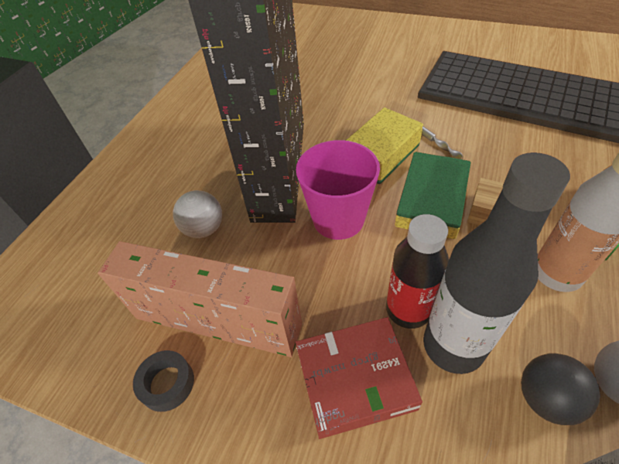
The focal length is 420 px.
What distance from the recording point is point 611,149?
0.56m

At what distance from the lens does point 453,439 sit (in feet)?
1.18

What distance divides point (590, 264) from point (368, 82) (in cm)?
44.2

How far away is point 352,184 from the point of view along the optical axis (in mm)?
510

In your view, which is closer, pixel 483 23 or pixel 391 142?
pixel 391 142

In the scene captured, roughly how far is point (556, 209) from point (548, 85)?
0.24 m

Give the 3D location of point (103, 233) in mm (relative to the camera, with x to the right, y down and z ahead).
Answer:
(-259, 2, 530)

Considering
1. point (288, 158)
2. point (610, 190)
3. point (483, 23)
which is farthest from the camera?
point (483, 23)

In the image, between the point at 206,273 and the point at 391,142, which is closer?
the point at 206,273

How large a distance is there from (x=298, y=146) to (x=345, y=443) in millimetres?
355

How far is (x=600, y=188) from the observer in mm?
350

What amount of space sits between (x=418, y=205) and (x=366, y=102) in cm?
24.8

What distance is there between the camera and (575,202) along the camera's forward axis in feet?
1.23

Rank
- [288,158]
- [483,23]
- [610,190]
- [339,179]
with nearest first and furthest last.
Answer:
[610,190] → [288,158] → [339,179] → [483,23]

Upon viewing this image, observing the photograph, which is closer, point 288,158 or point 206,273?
point 206,273

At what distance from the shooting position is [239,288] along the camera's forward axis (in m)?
0.36

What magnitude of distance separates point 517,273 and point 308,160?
0.873 ft

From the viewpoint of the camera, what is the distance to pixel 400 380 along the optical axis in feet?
1.20

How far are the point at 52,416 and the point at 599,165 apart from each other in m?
0.69

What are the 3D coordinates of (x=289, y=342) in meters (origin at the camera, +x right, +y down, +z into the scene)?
(-0.018, 0.103, 0.393)

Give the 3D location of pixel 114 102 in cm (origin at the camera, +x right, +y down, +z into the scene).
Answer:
(-108.9, -72.2, 235.1)

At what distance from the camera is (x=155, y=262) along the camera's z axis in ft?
1.26

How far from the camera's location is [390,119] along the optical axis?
573 millimetres
